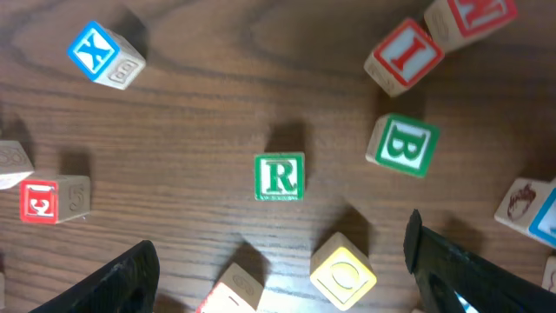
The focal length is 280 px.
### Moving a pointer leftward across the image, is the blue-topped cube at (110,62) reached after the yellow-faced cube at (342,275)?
yes

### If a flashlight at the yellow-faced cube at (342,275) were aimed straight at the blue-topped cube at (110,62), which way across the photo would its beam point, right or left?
left

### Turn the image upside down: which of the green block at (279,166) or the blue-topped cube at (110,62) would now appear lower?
the blue-topped cube

